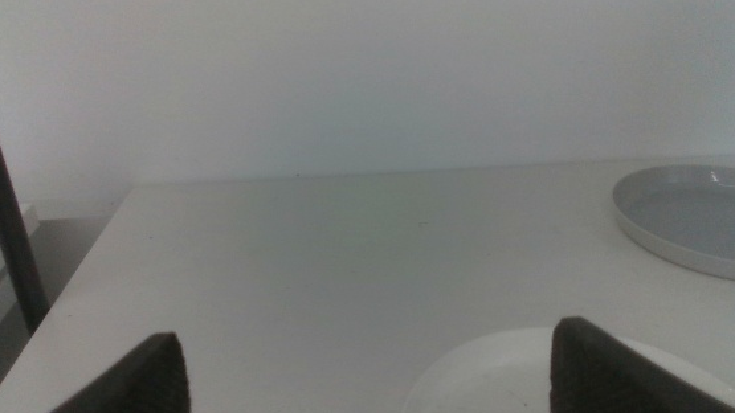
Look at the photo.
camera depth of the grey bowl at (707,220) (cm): 54.1
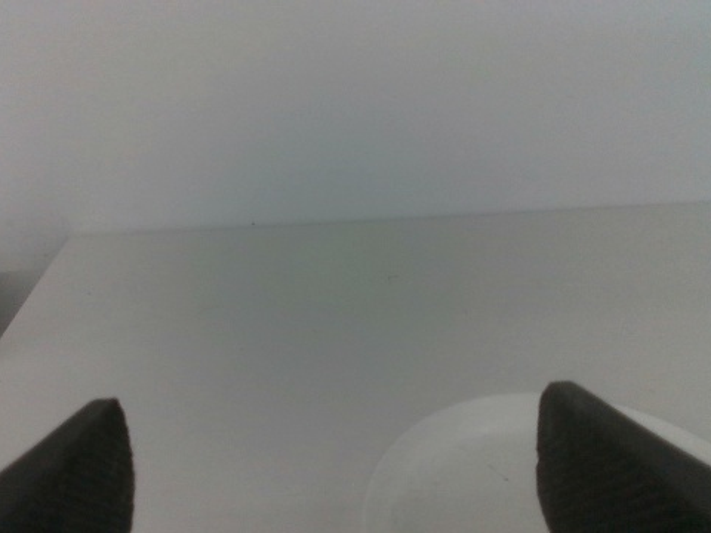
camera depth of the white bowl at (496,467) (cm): 34.5
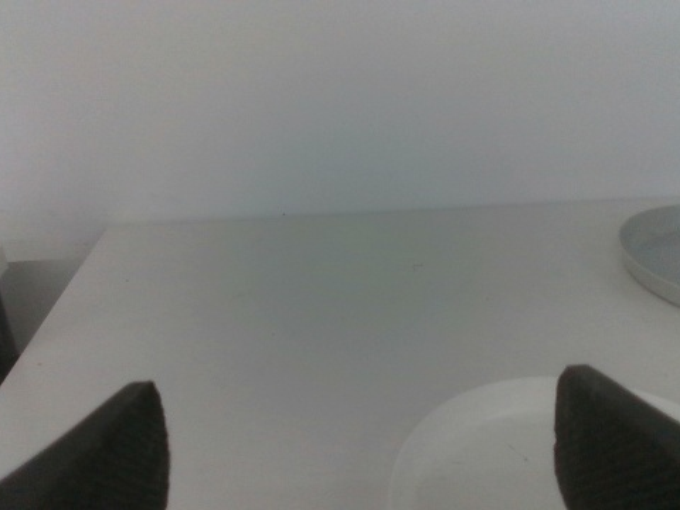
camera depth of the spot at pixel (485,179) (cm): 65.4
